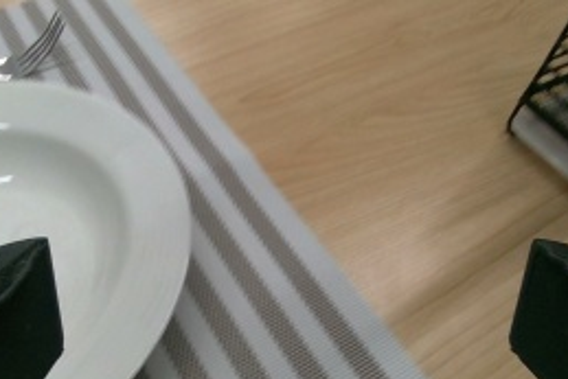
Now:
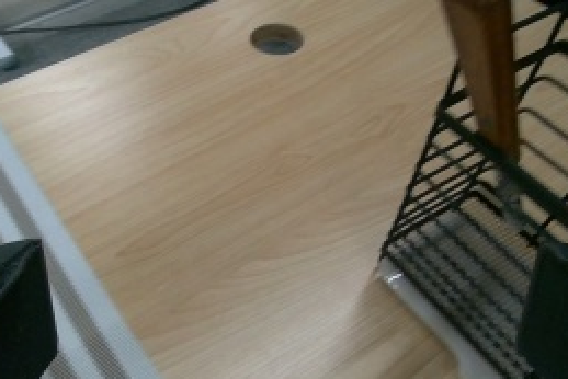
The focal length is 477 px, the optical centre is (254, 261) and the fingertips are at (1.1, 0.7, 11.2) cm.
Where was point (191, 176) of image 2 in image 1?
[310, 41]
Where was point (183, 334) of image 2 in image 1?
[310, 170]
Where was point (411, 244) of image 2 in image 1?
[554, 100]
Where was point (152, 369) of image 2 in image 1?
[281, 197]
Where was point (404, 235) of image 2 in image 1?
[548, 88]
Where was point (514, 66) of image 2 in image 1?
out of view
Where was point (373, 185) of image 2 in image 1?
[497, 61]
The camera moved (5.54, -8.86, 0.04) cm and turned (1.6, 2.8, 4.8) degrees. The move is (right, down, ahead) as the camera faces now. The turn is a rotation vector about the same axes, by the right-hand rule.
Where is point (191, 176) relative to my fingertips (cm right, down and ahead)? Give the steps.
Same point in image 1: (310, 41)
Lens distortion: small
Corrected for the turn = (310, 41) rotated by (-1.6, -2.8, -4.8) degrees = (268, 55)
Parallax in y = 55 − 176 = -121 px
Pixels from centre = 55 − 261 = -206 px
Depth = (focal length × move down − pixels from centre × move ahead) ÷ parallax = (477 × (-8.86) − (-206) × 0.04) ÷ (-121) = (-4226.22 − (-8.24)) ÷ (-121) = -4217.98 ÷ (-121) = 34.9 cm
Right of the camera = (x − centre x) × depth ÷ focal length = (191 − 254) × 34.9 ÷ 477 = -4.6 cm
Down from the camera = (y − centre y) × depth ÷ focal length = (176 − 261) × 34.9 ÷ 477 = -6.2 cm
From the fingertips = (right, down, depth) − fingertips = (-4.6, -6.2, 34.9) − (1.1, 0.7, 11.2) = (-5.7, -6.9, 23.7) cm
Would closing now pinch that exact spot? no
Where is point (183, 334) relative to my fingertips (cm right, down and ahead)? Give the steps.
Same point in image 1: (310, 170)
Lens distortion: small
Corrected for the turn = (310, 170) rotated by (-1.6, -2.8, -4.8) degrees = (279, 181)
Parallax in y = 181 − 334 = -153 px
Pixels from centre = 181 − 261 = -80 px
Depth = (focal length × move down − pixels from centre × move ahead) ÷ parallax = (477 × (-8.86) − (-80) × 0.04) ÷ (-153) = (-4226.22 − (-3.2)) ÷ (-153) = -4223.02 ÷ (-153) = 27.6 cm
Right of the camera = (x − centre x) × depth ÷ focal length = (183 − 254) × 27.6 ÷ 477 = -4.1 cm
Down from the camera = (y − centre y) × depth ÷ focal length = (334 − 261) × 27.6 ÷ 477 = 4.2 cm
From the fingertips = (right, down, depth) − fingertips = (-4.1, 4.2, 27.6) − (1.1, 0.7, 11.2) = (-5.2, 3.5, 16.4) cm
Would closing now pinch that exact spot? no
